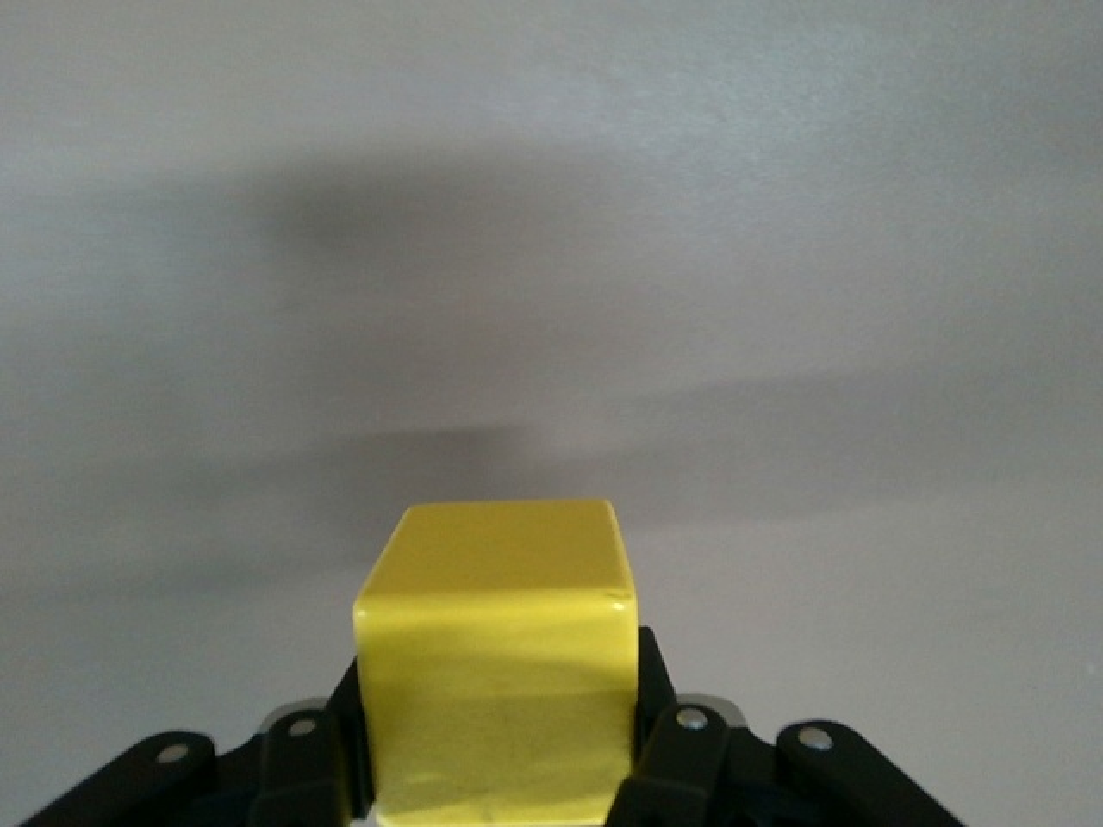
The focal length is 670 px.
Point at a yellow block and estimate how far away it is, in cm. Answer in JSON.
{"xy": [495, 621], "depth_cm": 11.5}
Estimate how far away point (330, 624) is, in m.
0.256
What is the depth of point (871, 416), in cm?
23.1
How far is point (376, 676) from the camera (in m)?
0.118
